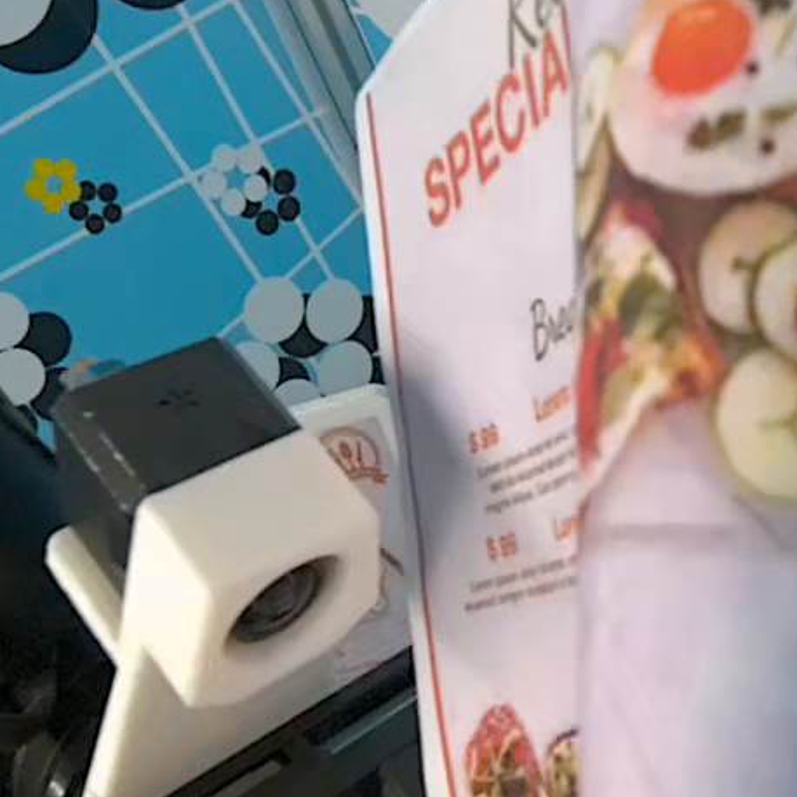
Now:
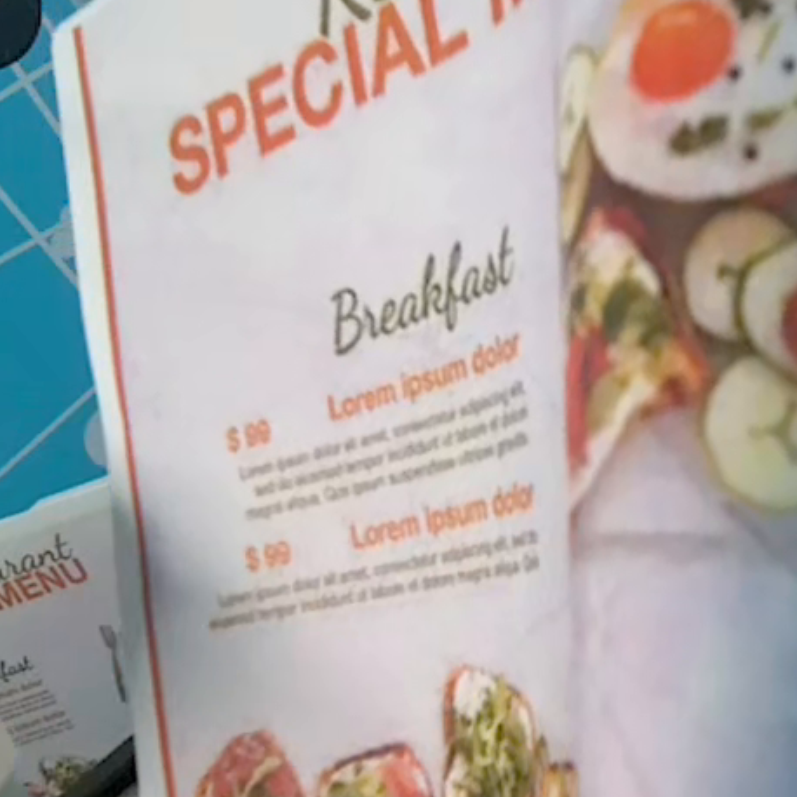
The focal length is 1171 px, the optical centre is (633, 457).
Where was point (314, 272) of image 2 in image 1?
hidden
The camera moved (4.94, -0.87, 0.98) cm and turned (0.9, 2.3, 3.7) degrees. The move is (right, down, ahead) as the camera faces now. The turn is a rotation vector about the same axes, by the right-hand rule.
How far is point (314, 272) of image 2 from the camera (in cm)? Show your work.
Match in image 1: hidden, so can't triangulate
Depth ≈ 15.6 cm
